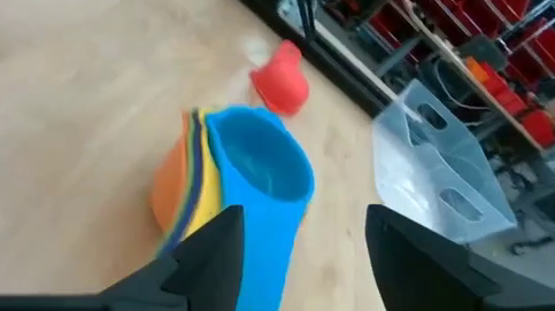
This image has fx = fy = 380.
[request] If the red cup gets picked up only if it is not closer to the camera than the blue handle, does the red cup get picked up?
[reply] yes
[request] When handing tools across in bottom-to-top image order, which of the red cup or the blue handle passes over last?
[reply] the red cup
